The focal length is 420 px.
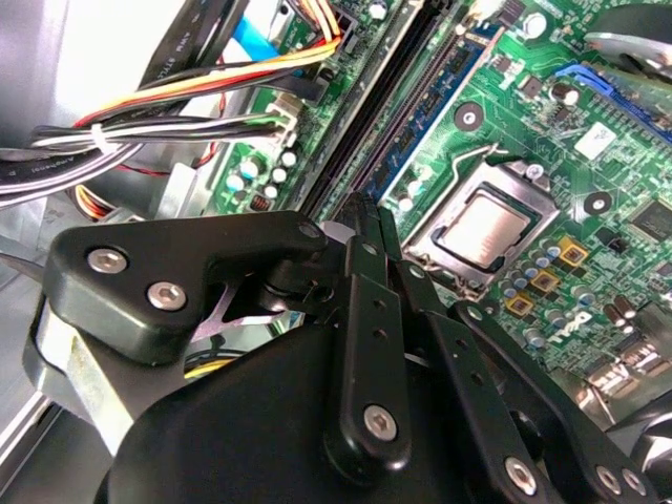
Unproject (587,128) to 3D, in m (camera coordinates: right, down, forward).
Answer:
(0.105, -0.050, 0.171)

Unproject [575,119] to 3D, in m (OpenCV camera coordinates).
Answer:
(0.099, -0.053, 0.170)

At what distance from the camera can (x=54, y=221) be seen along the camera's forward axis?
17.1cm

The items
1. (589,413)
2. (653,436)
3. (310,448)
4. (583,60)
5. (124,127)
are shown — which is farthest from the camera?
(589,413)

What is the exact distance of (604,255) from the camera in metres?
0.20

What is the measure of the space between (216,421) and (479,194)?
156 mm

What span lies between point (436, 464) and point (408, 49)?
0.464 ft

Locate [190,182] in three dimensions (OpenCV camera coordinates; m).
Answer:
(-0.070, -0.032, 0.201)

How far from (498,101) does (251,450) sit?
0.16m

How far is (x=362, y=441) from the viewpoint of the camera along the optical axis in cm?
6.2

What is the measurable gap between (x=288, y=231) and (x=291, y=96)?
77 mm

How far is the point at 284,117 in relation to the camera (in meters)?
0.15

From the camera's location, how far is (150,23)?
0.571 feet

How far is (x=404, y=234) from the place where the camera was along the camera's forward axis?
0.20 metres

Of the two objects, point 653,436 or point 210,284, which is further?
point 653,436

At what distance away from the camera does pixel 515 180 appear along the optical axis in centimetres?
18.0

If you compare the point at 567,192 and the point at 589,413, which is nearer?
the point at 567,192

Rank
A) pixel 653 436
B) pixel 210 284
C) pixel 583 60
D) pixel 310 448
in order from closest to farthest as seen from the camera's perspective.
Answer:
1. pixel 310 448
2. pixel 210 284
3. pixel 583 60
4. pixel 653 436

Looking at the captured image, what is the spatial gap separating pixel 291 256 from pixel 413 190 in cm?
9.7

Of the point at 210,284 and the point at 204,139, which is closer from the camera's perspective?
the point at 210,284

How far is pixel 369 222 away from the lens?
0.15 m

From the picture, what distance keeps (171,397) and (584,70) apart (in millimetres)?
164

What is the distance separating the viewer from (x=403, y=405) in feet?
0.23
